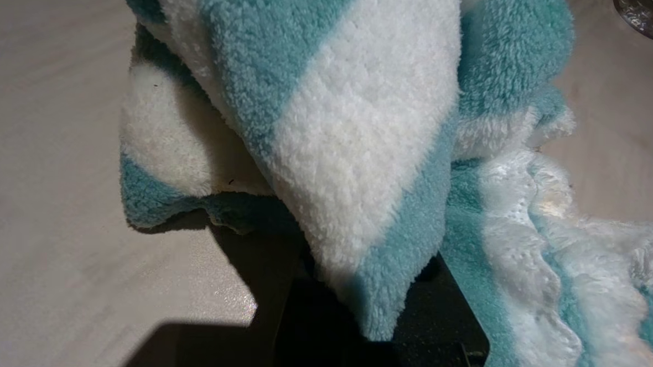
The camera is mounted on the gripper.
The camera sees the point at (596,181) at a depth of 8in.
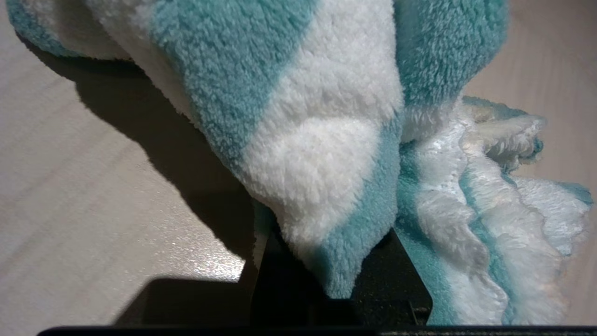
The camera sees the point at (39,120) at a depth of 4in.
